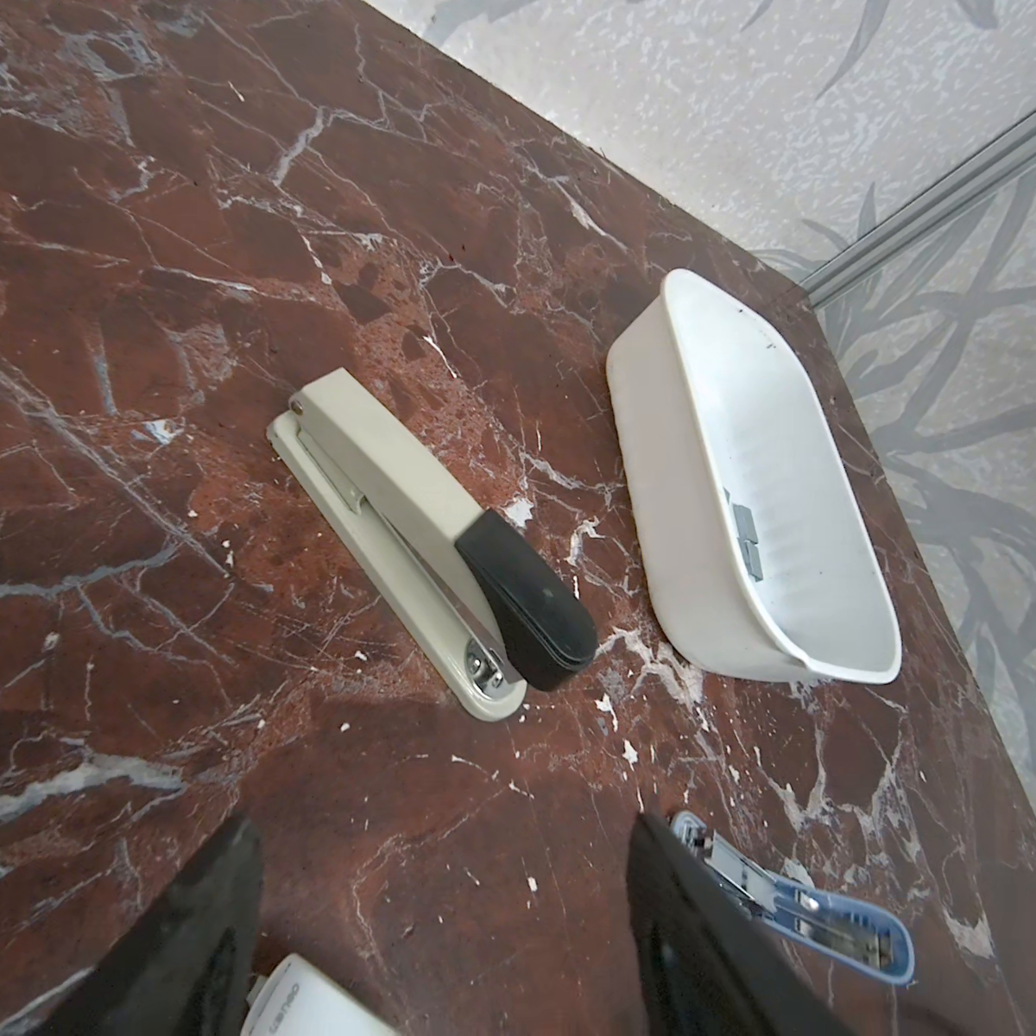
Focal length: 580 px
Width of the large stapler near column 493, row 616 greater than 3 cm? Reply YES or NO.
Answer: YES
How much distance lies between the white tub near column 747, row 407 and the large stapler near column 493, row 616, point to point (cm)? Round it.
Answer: 34 cm
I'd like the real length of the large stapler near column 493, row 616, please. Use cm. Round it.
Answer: 14 cm
